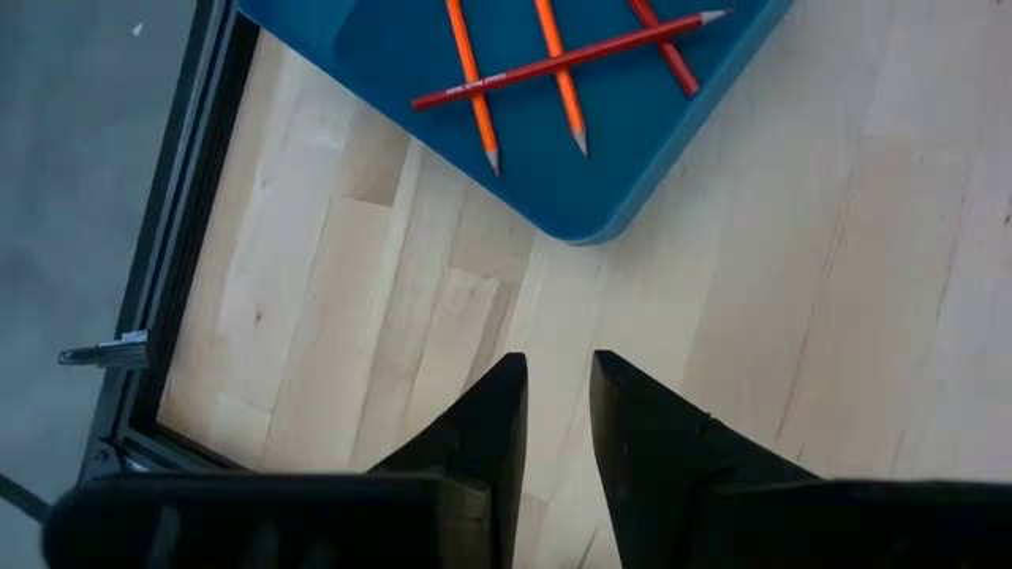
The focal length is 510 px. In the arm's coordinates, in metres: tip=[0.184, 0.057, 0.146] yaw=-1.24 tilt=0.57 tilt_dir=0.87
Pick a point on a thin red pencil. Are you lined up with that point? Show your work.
Thin red pencil: pixel (606, 48)
Going straight down, the gripper lands at: (631, 367)
Error right in the picture ≈ -0.005 m
Error up in the picture ≈ 0.166 m
Picture right, in the arm's axes = (cos(yaw), sin(yaw)) = (cos(-1.24), sin(-1.24)) = (0.325, -0.946)
Picture up, in the arm's axes = (-sin(yaw), cos(yaw)) = (0.946, 0.325)
Move = error right × picture right + error up × picture up = -0.005 × (0.325, -0.946) + 0.166 × (0.946, 0.325) = (0.155, 0.059) m
New position = tip + move = (0.184, 0.057) + (0.155, 0.059) = (0.339, 0.116) m
Distance to move = √(0.155² + 0.059²) = 0.166 m
Lined up (within 0.02 m)? 0.166 ≥ 0.02, so no
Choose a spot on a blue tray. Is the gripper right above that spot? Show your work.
Blue tray: pixel (377, 41)
Going straight down, the gripper lands at: (631, 367)
Error right in the picture ≈ -0.152 m
Error up in the picture ≈ 0.207 m
Picture right, in the arm's axes = (cos(yaw), sin(yaw)) = (cos(-1.24), sin(-1.24)) = (0.325, -0.946)
Picture up, in the arm's axes = (-sin(yaw), cos(yaw)) = (0.946, 0.325)
Move = error right × picture right + error up × picture up = -0.152 × (0.325, -0.946) + 0.207 × (0.946, 0.325) = (0.146, 0.211) m
New position = tip + move = (0.184, 0.057) + (0.146, 0.211) = (0.330, 0.268) m
Distance to move = √(0.146² + 0.211²) = 0.257 m
Lined up (within 0.02 m)? 0.257 ≥ 0.02, so no
